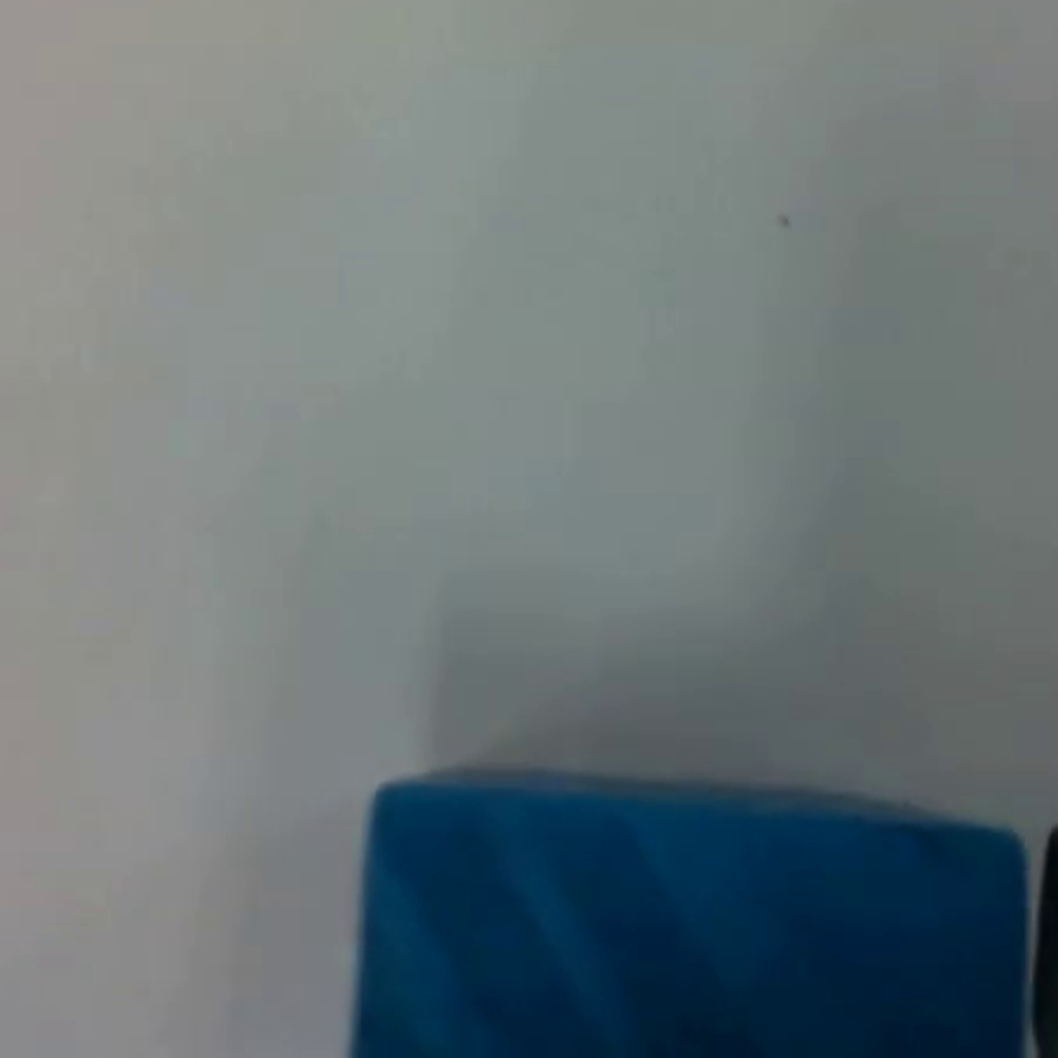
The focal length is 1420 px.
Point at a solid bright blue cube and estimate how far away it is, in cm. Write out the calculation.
Pixel: (550, 916)
Edges: (364, 916), (1026, 916)
Size in the image = 1026 - 364 = 662 px
Real size ≈ 5.0 cm
Distance from the camera = focal length · real size / size in the image = 1420 · 5.0 / 662 = 10.7 cm
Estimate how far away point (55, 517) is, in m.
0.166
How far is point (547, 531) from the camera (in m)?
0.165
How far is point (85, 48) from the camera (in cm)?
17.5
